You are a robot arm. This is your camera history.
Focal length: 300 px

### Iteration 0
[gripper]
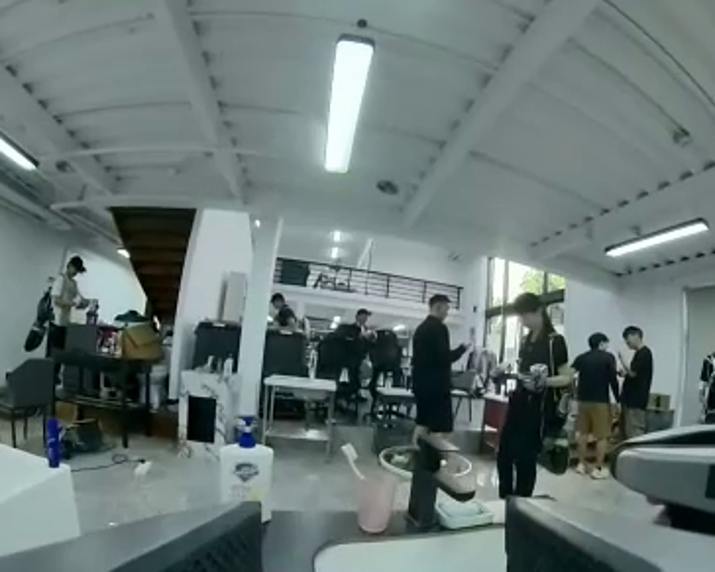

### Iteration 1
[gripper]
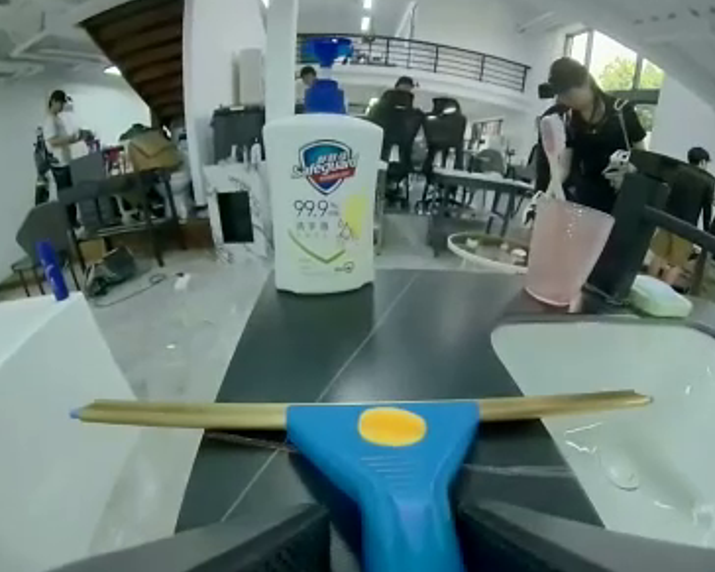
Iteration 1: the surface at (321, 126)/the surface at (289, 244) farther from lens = The surface at (289, 244)
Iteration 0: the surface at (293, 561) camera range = 0.34 meters
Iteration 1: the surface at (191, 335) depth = 1.72 meters
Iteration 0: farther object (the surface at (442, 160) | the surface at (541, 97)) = The surface at (442, 160)
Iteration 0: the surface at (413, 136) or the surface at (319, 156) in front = The surface at (413, 136)
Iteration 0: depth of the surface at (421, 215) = 3.98 meters
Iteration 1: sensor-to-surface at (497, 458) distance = 0.13 meters
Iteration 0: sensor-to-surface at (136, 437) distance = 2.72 meters
